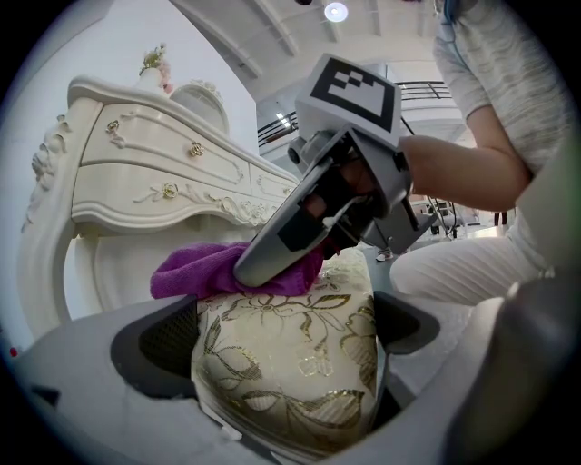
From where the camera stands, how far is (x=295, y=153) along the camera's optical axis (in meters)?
0.13

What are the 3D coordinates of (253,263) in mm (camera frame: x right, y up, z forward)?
(-30, -27, 106)

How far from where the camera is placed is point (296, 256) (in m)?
0.10

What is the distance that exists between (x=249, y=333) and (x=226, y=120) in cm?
124.3

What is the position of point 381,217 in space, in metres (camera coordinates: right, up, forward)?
(0.072, 0.010, 0.097)

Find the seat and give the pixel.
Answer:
(290, 364)

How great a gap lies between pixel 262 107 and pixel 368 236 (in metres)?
4.82

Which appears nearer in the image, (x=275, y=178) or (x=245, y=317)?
(x=245, y=317)

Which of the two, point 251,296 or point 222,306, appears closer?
point 222,306

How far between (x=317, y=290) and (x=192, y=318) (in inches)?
3.85

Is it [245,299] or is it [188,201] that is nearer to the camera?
[245,299]

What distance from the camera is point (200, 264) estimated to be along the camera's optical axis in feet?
0.35

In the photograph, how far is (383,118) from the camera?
73 mm

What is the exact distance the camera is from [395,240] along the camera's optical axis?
0.11 m

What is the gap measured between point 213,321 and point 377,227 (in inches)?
5.88

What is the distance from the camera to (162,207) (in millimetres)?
174

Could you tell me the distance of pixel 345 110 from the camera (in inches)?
2.83

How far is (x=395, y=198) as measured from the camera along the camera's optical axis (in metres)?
0.09

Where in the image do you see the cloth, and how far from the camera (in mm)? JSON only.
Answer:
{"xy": [191, 272], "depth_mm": 105}
